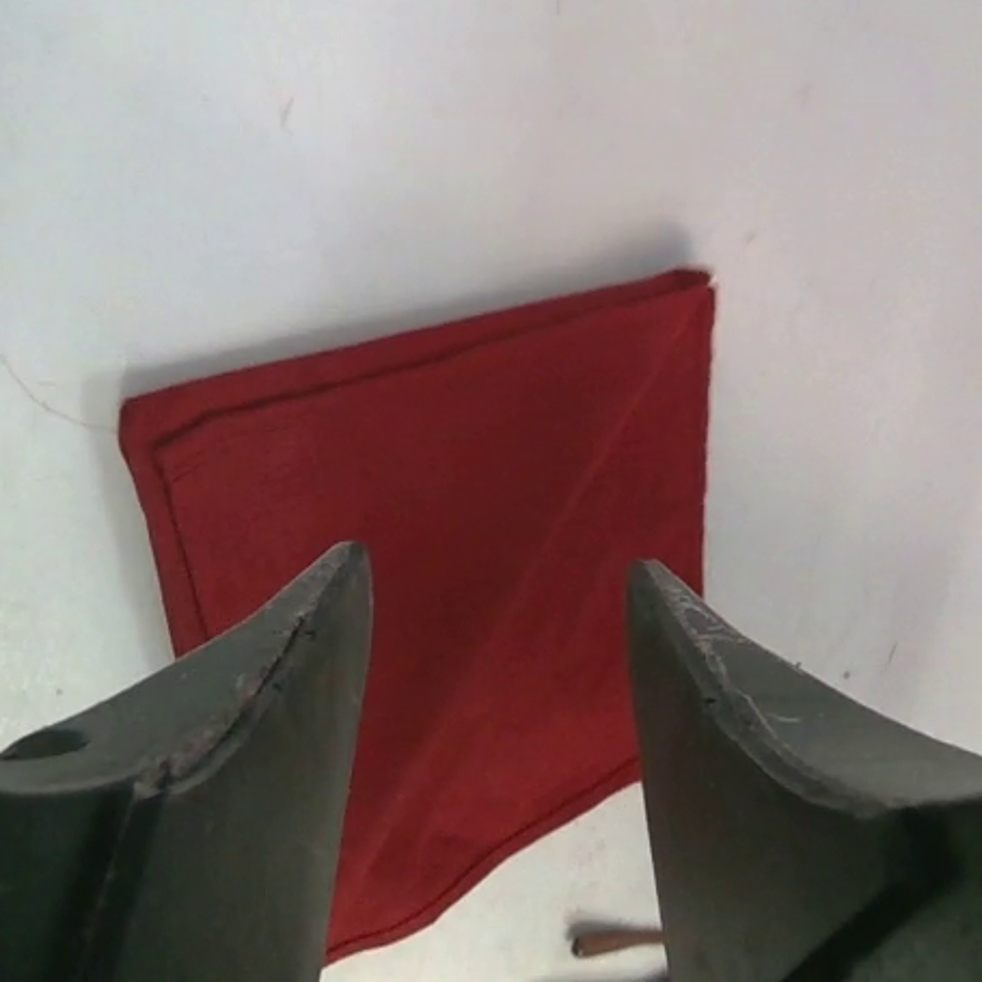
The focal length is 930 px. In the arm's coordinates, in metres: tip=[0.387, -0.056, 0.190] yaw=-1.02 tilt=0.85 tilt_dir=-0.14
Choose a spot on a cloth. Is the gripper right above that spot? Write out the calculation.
Cloth: pixel (478, 443)
Spot straight below the gripper: (171, 407)
Offset right in the picture ≈ 0.113 m
Offset up in the picture ≈ -0.028 m
Picture right, in the arm's axes = (cos(yaw), sin(yaw)) = (cos(-1.02), sin(-1.02)) = (0.523, -0.852)
Picture up, in the arm's axes = (-sin(yaw), cos(yaw)) = (0.852, 0.523)
Move = offset right × picture right + offset up × picture up = 0.113 × (0.523, -0.852) + (-0.028) × (0.852, 0.523) = (0.035, -0.111) m
Target = tip + move = (0.387, -0.056) + (0.035, -0.111) = (0.422, -0.167) m
Distance to move = √(0.035² + (-0.111)²) = 0.116 m
Lined up (within 0.02 m)? 0.116 ≥ 0.02, so no
